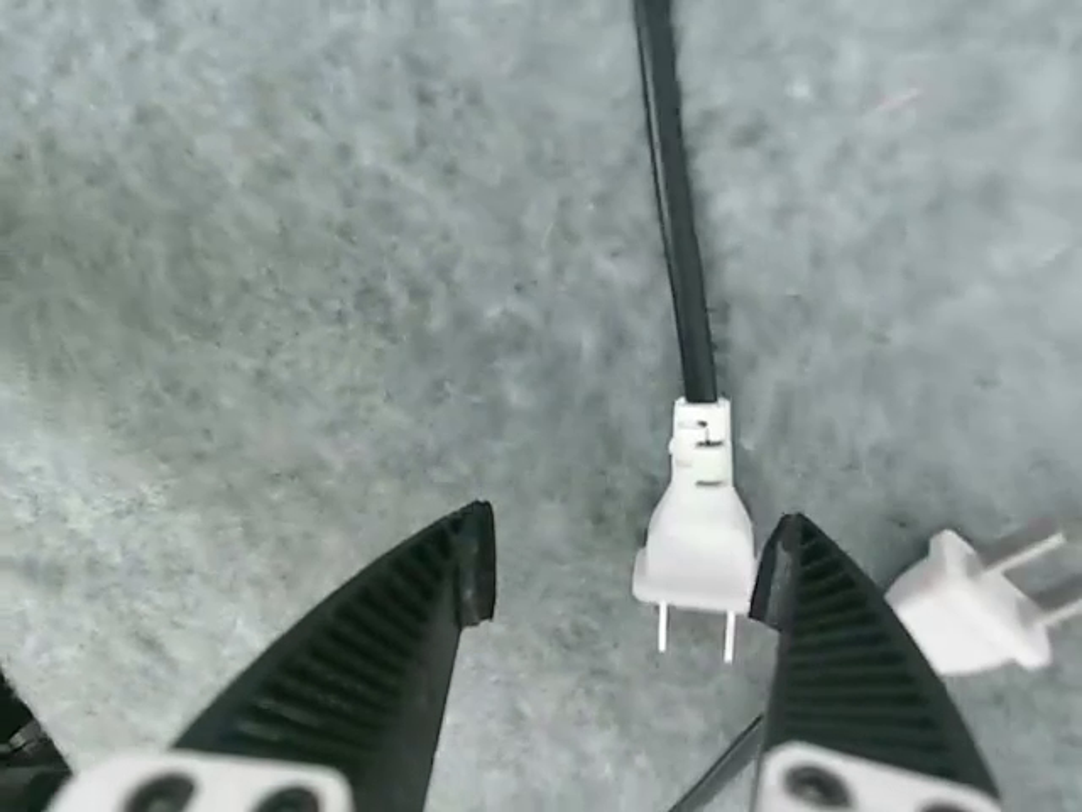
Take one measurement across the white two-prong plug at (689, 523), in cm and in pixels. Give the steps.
Real size ≈ 1.9 cm
Edges: (652, 514), (753, 539)
Size in pixels = √((753 - 652)² + (539 - 514)²) = 104 px
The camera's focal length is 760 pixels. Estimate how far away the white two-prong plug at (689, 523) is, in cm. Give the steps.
Depth = focal length · real size / size in pixels = 760 · 1.9 / 104 = 13.9 cm
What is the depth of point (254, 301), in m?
0.157
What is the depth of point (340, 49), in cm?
13.3
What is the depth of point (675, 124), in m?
0.122
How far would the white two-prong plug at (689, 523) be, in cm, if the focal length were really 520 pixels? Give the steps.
Depth = focal length · real size / size in pixels = 520 · 1.9 / 104 = 9.5 cm
